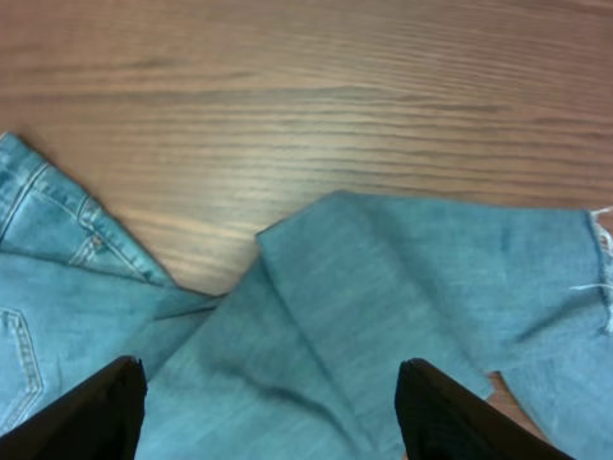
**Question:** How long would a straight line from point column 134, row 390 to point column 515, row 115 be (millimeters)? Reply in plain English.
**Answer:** ~344 mm

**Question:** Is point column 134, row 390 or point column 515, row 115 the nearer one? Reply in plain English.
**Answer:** Closer: point column 134, row 390

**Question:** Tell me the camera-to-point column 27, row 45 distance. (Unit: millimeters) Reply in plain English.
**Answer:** Roughly 310 mm.

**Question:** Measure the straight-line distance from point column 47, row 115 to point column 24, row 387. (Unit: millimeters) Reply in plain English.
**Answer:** Just about 213 mm.

